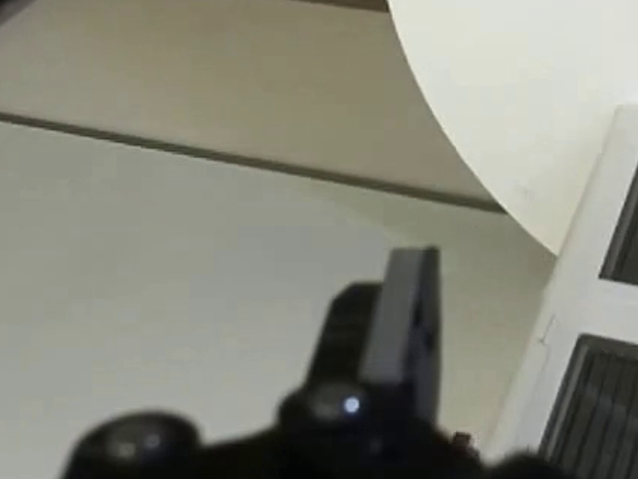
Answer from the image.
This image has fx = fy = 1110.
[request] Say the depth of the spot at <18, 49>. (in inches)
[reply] 77.4 inches
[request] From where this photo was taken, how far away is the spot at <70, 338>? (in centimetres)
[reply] 137.8 centimetres
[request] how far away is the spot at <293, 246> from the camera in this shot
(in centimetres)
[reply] 144.7 centimetres
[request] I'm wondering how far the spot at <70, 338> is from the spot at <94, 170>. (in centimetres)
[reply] 34.0 centimetres
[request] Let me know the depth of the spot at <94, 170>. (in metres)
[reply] 1.643 metres
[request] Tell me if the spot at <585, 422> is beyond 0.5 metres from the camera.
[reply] yes
